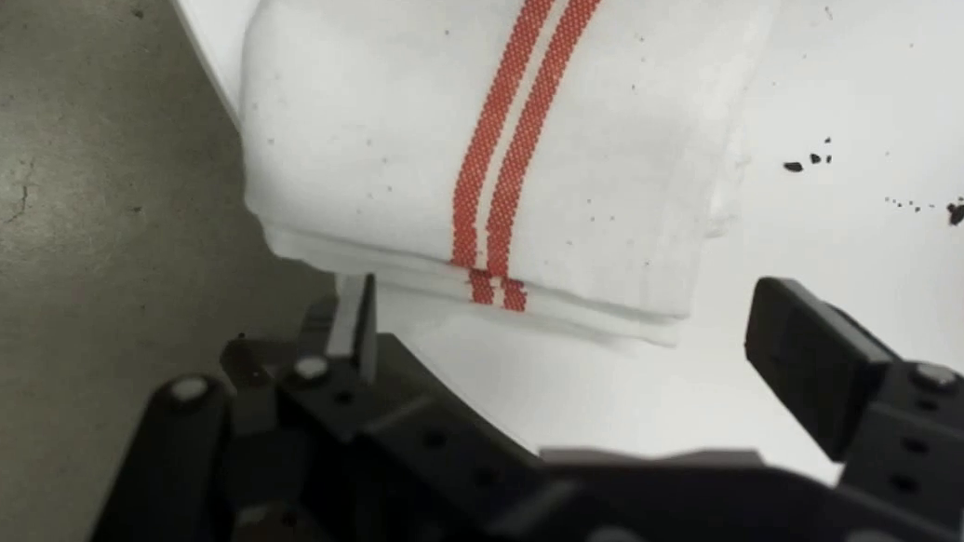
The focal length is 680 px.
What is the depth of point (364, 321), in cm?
13.5
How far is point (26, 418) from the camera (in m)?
0.91
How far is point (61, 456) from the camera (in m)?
0.94
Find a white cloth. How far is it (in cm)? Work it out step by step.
Location: (565, 209)
Endpoints: (254, 20), (733, 126)
Apparent span = √((733 − 254)² + (126 − 20)²) = 491 px
Real span ≈ 17.3 cm
Depth = focal length × real span / apparent span = 680 × 17.3 / 491 = 24.0 cm
